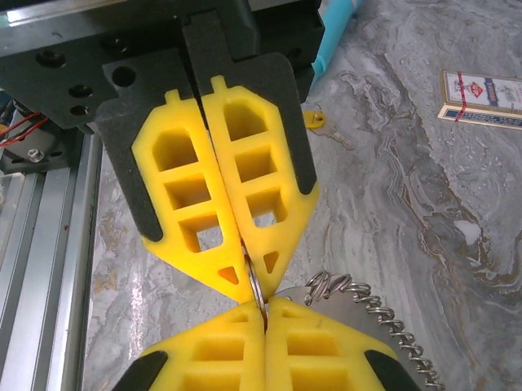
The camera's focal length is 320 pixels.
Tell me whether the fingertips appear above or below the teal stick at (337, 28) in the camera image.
The fingertips appear below the teal stick at (337, 28) in the camera image.

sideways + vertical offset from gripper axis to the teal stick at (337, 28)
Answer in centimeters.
Shift 9.1 centimeters right and 9.2 centimeters up.

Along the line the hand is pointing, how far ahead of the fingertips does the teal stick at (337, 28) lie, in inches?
14.2 inches forward.

